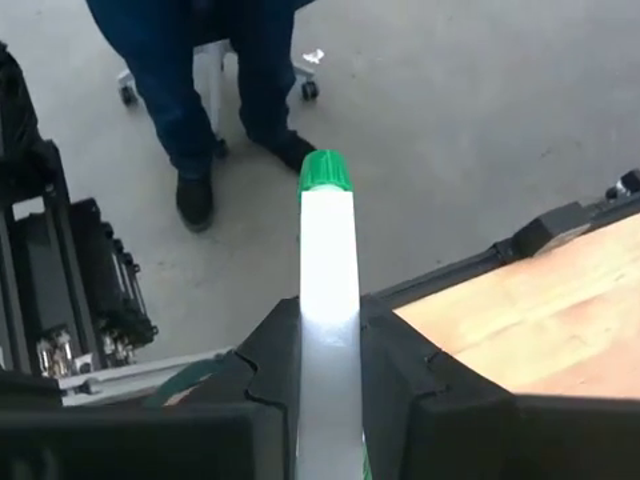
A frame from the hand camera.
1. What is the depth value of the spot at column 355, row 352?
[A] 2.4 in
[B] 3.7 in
[B]
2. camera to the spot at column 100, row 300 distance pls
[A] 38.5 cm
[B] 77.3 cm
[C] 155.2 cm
[A]
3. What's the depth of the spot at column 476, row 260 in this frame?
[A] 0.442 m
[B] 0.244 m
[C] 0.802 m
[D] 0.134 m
[A]
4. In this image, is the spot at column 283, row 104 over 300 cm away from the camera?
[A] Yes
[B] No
[B]
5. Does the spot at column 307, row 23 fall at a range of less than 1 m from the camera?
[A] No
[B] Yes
[A]
